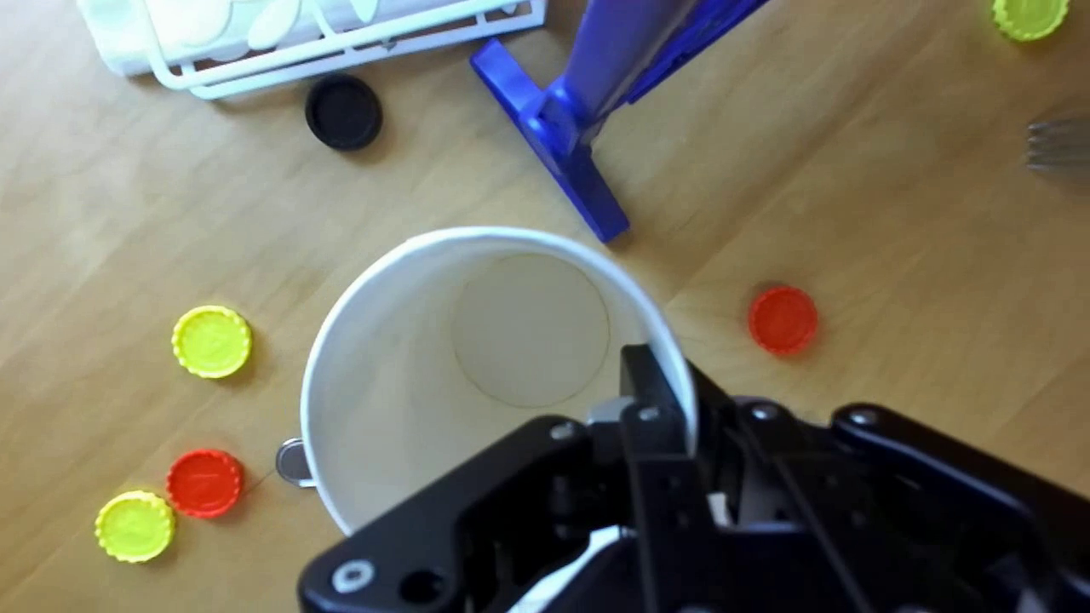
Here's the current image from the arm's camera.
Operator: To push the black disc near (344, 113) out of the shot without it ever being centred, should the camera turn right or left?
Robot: right
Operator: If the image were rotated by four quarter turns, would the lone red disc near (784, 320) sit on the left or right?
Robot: right
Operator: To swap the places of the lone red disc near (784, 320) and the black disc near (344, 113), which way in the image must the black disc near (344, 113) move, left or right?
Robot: right
